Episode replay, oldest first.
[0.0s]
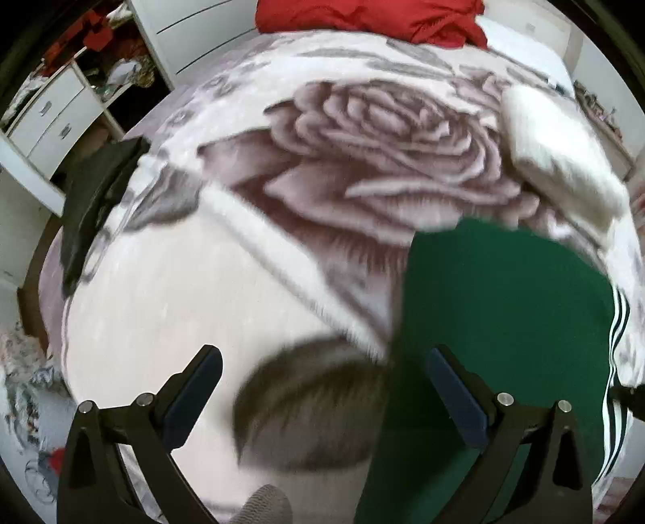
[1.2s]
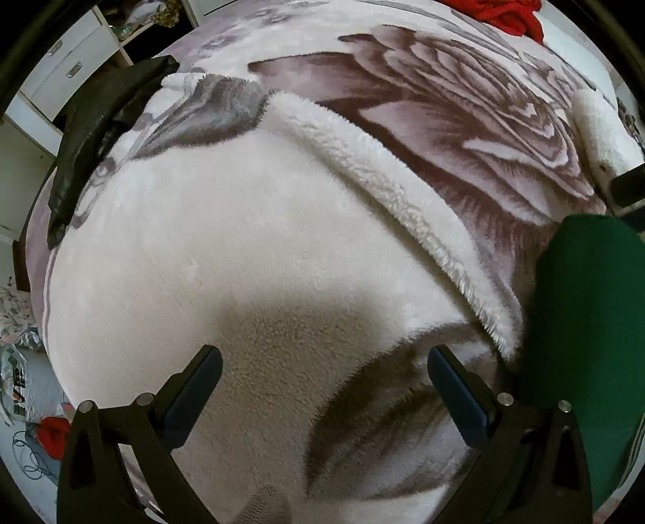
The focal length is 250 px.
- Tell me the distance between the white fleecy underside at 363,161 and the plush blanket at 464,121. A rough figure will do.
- Around 14 centimeters, point to point.
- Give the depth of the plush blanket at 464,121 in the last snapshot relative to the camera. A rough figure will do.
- Roughly 17 centimeters from the viewpoint.
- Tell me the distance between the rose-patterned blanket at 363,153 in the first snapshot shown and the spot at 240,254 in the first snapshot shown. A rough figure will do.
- roughly 19 centimeters
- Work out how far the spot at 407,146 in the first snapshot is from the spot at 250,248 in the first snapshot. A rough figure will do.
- Roughly 24 centimeters in a straight line.
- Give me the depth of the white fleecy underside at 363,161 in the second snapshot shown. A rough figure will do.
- The camera is 13 centimeters from the white fleecy underside at 363,161 in the second snapshot shown.
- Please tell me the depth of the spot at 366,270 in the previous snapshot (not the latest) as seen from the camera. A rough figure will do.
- 23 centimeters or so.
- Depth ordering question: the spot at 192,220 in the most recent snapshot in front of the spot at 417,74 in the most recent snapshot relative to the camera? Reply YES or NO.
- YES
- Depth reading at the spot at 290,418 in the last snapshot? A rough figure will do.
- The spot at 290,418 in the last snapshot sits about 13 centimeters away.
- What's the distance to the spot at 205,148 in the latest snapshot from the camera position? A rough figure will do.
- The depth is 17 centimeters.
